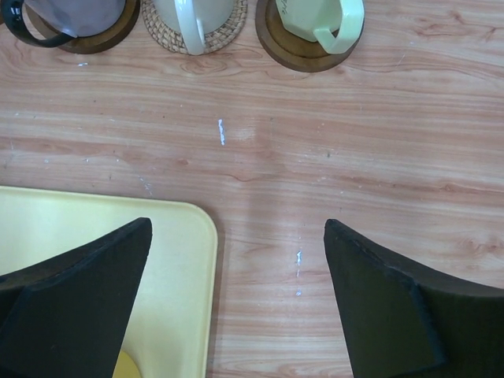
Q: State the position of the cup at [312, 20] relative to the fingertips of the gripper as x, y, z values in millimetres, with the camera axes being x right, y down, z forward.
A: [59, -160, 107]
